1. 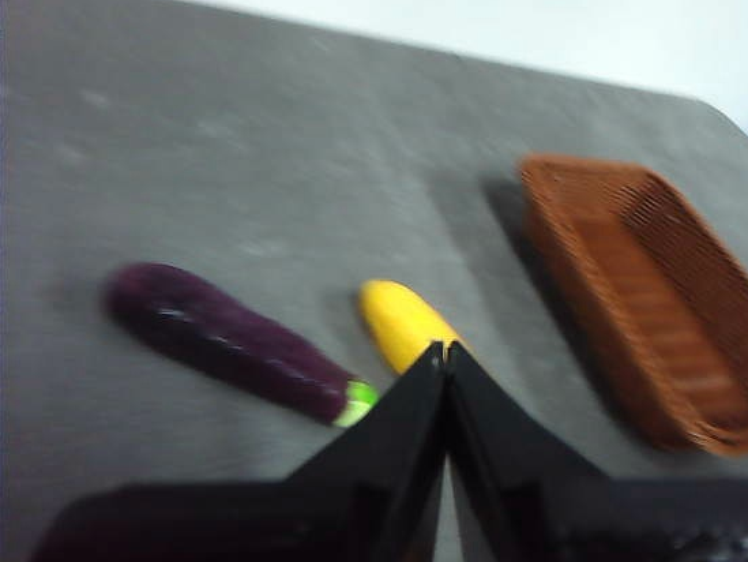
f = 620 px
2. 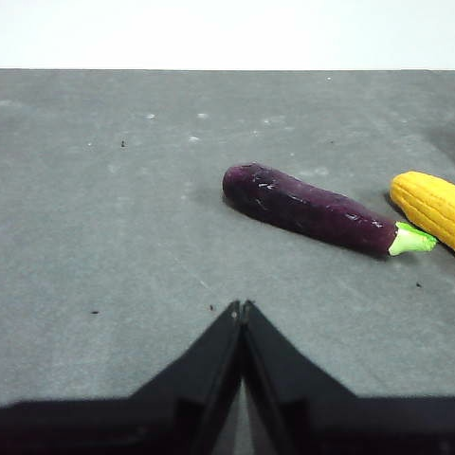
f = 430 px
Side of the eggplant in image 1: left.
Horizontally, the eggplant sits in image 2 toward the right.
